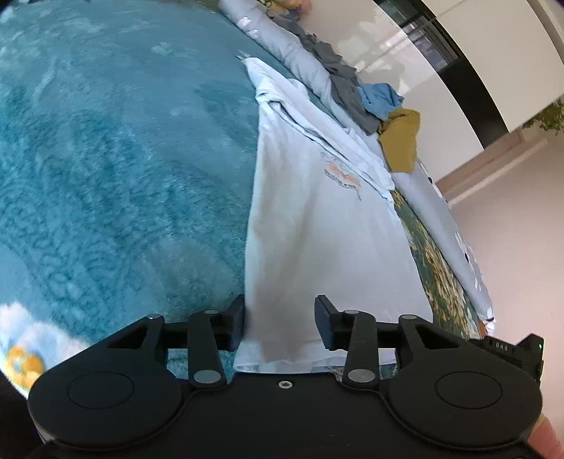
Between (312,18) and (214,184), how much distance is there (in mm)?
1917

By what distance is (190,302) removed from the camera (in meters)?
0.14

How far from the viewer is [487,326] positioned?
823mm

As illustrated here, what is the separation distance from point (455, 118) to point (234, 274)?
6.850 feet

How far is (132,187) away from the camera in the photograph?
140 mm

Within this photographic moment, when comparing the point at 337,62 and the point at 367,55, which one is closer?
the point at 337,62

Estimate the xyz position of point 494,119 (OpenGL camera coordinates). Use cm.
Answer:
(160.9, 89.3, -140.9)

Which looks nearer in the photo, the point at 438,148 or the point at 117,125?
the point at 117,125

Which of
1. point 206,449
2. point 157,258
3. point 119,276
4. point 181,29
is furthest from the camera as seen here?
point 181,29

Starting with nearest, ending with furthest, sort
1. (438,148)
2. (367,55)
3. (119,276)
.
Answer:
(119,276), (367,55), (438,148)

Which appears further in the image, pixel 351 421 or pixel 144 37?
pixel 144 37

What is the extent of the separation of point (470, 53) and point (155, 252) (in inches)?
86.03

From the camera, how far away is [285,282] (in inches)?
7.36

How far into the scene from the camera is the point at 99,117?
13.9 cm

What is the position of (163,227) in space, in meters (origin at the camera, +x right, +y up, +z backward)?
(-0.073, 0.005, -0.145)

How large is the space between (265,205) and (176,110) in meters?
0.12

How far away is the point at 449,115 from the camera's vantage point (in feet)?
5.05

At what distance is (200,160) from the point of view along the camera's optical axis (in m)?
0.19

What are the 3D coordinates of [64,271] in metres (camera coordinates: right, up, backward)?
(-0.105, -0.017, -0.091)

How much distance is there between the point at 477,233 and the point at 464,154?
142.6 centimetres

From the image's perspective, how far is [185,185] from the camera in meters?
0.17

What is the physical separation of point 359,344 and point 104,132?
0.628 ft

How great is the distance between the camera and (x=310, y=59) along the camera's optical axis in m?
0.54
